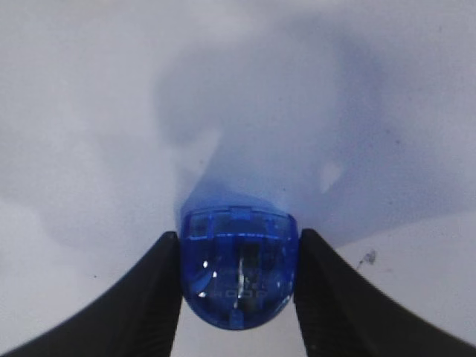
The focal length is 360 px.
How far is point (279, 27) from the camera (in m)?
0.100
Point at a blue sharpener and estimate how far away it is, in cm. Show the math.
Pixel: (238, 263)
Endpoints: (230, 329), (242, 197)
Span in the image = sqrt((242 - 230)^2 + (329 - 197)^2) = 133 px
Real span ≈ 4.2 cm
Depth = focal length * real span / span in the image = 360 * 4.2 / 133 = 11.4 cm
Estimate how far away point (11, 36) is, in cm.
10.2
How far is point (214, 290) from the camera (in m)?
0.112
